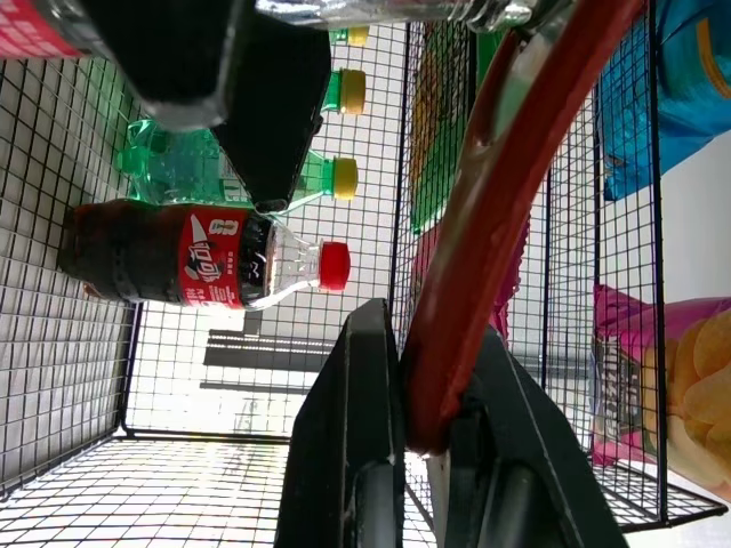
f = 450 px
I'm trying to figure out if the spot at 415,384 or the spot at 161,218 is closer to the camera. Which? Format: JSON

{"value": "spot at 415,384"}

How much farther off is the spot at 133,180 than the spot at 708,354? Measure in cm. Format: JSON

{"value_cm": 4.4}

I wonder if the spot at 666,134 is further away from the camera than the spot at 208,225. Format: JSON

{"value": true}

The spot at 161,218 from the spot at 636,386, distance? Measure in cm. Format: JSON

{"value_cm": 32.8}

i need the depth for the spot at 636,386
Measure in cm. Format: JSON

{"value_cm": 30.9}

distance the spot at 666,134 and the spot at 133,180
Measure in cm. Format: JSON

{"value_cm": 38.3}

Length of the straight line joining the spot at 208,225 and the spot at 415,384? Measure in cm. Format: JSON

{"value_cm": 20.6}

